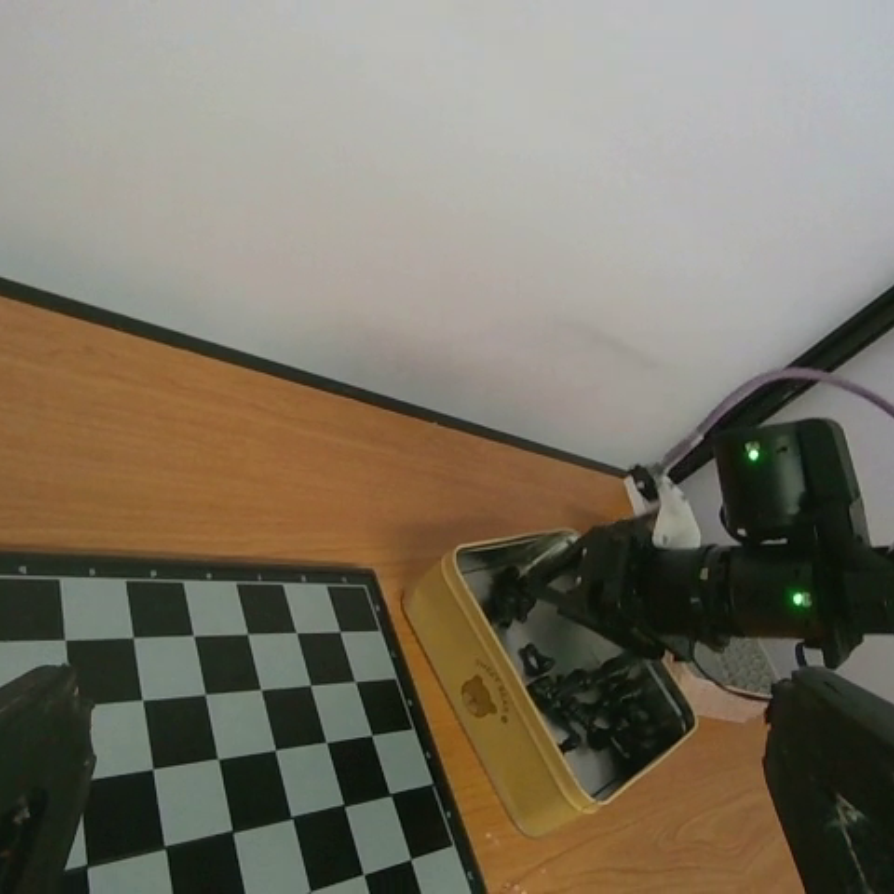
<question>Tell me whether the jaws would still fall short of the board at column 269, row 764 once pushed 26 cm along their axis. Answer yes or no.</question>
<answer>no</answer>
<question>how much up/down does the arm need to go, in the tool frame, to face the board at column 269, row 764 straight on
[cm]</question>
<answer>22 cm down</answer>
